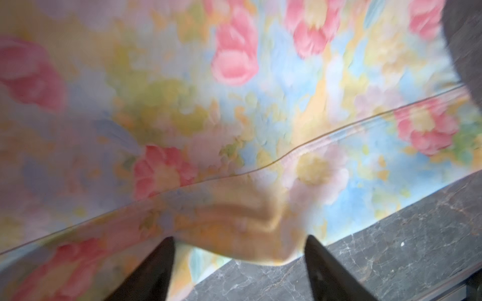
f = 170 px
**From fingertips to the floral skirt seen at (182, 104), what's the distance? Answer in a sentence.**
The gap from the gripper tips to the floral skirt seen at (182, 104) is around 8 centimetres.

